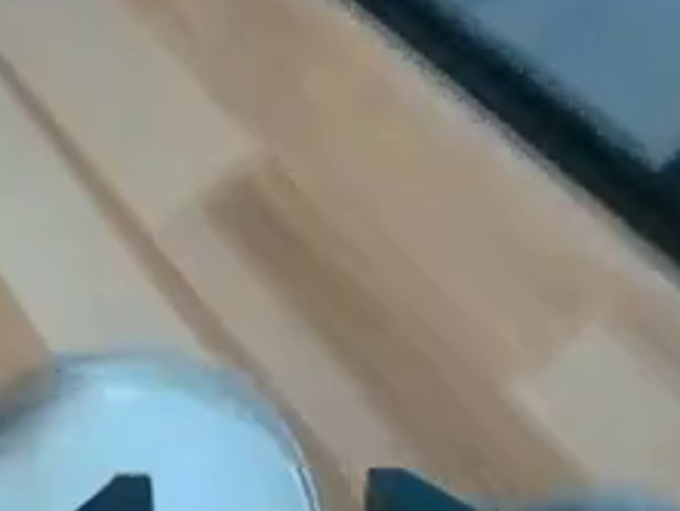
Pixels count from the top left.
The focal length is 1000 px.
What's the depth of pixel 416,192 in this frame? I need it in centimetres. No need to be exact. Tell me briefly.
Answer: Maybe 28 cm.
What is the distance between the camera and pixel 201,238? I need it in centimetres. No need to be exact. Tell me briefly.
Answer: 28 cm or so.
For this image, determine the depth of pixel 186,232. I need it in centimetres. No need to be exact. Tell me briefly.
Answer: About 28 cm from the camera.
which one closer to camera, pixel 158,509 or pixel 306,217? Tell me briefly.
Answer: pixel 158,509
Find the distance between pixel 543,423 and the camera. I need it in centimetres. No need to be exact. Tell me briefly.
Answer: About 24 cm from the camera.
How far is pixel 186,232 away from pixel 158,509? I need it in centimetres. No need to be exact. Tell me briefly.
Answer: roughly 14 cm
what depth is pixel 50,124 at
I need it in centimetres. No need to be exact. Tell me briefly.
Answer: It's 30 cm away.
